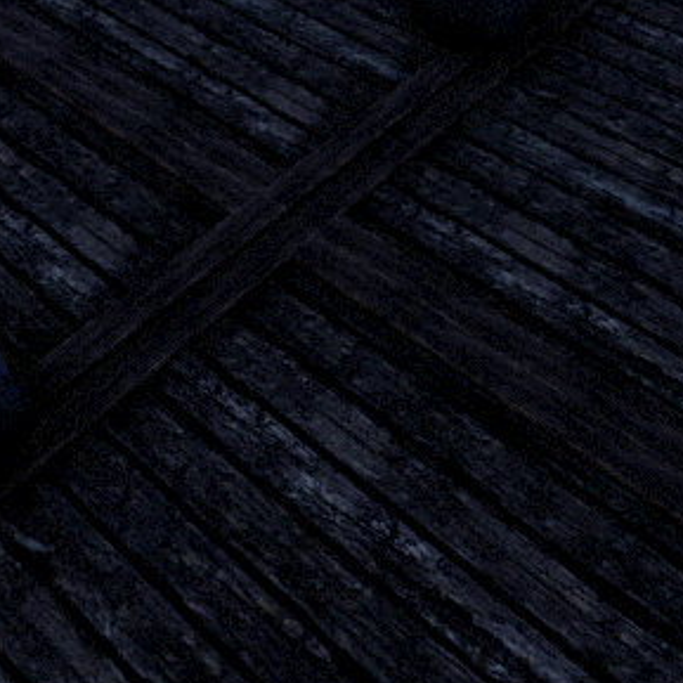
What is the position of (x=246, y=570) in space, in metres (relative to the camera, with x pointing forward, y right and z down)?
(2.36, -0.30, 0.72)

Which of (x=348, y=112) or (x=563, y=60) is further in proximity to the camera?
(x=563, y=60)

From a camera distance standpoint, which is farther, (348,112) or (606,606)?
(348,112)

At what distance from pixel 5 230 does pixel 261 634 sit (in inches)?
78.9

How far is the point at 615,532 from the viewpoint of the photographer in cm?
244

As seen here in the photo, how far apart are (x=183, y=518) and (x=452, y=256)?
1.50 meters

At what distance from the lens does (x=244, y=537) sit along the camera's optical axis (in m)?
2.42

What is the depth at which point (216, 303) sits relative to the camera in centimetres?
292

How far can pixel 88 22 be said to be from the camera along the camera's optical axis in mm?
4010

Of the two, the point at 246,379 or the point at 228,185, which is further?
the point at 228,185

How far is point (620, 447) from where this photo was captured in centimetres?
258

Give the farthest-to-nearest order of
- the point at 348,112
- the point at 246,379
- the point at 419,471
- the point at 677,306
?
the point at 348,112 > the point at 677,306 > the point at 246,379 > the point at 419,471

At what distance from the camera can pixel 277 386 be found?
2745 millimetres

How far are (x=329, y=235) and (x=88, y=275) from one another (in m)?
0.99

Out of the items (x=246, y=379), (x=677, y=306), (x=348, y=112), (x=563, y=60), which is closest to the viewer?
(x=246, y=379)

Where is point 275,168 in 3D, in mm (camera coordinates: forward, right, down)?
(3374, -302, -765)

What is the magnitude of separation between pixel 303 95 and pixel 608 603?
2.60 meters

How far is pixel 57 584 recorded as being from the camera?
2.32m

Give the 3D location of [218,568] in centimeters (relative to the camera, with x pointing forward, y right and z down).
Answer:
(236, -39, 72)

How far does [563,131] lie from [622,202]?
0.49 m

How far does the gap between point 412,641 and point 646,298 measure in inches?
63.9

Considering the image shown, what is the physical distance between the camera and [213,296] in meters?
2.94

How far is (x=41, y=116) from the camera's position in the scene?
357 cm
